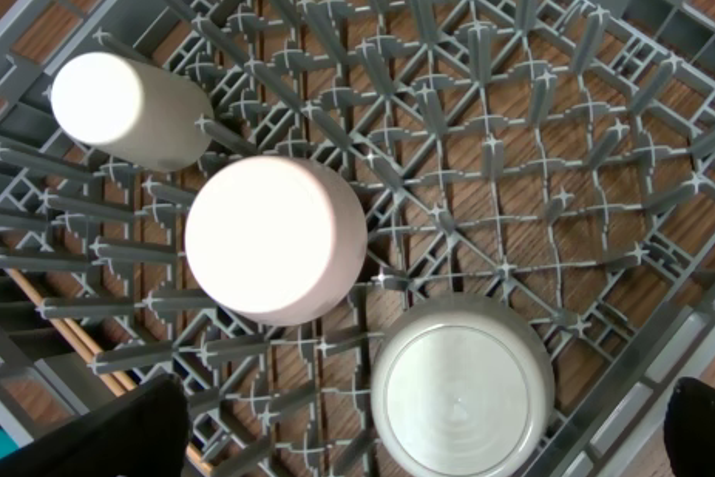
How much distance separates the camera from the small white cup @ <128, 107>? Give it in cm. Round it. I'd estimate 30 centimeters.
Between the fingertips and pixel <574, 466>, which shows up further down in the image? In the image, pixel <574, 466> appears further down.
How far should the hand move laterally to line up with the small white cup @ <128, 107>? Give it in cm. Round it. I'd say 18 centimeters left.
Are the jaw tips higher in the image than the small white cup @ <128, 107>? No.
